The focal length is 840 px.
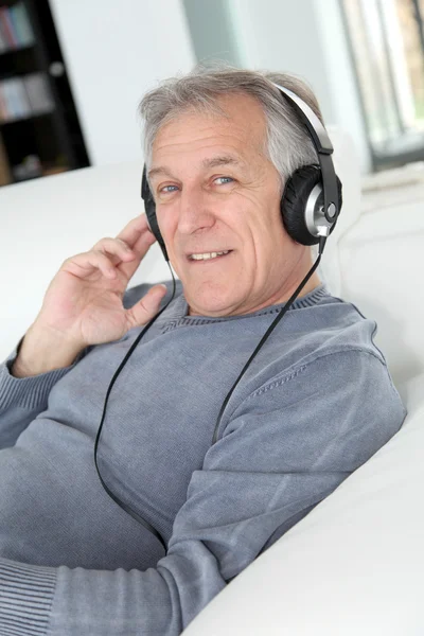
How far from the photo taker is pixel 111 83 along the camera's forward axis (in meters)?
4.68

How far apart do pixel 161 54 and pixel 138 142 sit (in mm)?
491

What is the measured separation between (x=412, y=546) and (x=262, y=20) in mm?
6303

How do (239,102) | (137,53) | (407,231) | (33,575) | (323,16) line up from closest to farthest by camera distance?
1. (33,575)
2. (239,102)
3. (407,231)
4. (137,53)
5. (323,16)

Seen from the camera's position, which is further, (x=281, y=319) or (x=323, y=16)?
(x=323, y=16)

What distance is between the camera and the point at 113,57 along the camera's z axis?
15.1ft

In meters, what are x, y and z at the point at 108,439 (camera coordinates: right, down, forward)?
(-0.16, 0.18, 1.27)

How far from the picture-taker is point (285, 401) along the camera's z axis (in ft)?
3.56

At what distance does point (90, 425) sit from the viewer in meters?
1.33

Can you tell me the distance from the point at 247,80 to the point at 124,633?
83 centimetres

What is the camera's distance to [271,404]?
1.09 meters

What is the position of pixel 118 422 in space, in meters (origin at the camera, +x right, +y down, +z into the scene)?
(-0.14, 0.16, 1.27)

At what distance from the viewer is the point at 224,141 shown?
4.31 ft

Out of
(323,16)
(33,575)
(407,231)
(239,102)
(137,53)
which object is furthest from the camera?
(323,16)

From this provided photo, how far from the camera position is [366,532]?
2.66 ft

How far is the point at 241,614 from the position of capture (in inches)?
29.5

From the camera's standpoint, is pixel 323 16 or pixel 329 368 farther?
pixel 323 16

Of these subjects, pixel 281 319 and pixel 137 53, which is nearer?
pixel 281 319

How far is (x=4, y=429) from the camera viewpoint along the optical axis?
1517mm

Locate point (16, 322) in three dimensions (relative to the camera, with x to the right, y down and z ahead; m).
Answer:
(-0.41, 0.01, 1.77)

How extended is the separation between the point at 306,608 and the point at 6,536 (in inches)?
22.9

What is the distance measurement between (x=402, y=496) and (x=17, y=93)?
5190mm

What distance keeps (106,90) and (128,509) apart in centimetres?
387
